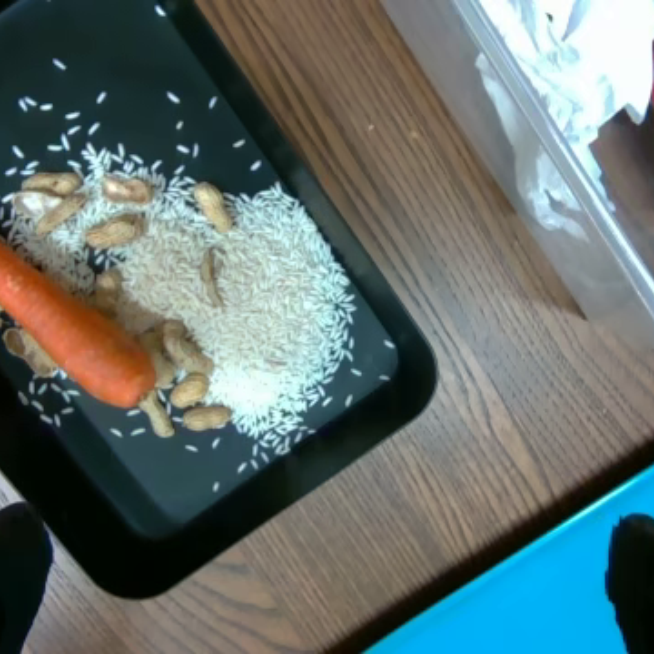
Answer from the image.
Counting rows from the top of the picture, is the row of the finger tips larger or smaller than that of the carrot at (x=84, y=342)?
Larger
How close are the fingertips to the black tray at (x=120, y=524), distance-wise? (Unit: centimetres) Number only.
24.6
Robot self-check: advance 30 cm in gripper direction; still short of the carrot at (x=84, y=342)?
No
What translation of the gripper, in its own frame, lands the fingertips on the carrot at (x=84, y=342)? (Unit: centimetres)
left 11.0 / down 4.9 / forward 16.2
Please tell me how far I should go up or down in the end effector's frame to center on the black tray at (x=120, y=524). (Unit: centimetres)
down 15.3
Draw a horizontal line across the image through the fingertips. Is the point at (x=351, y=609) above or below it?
Below
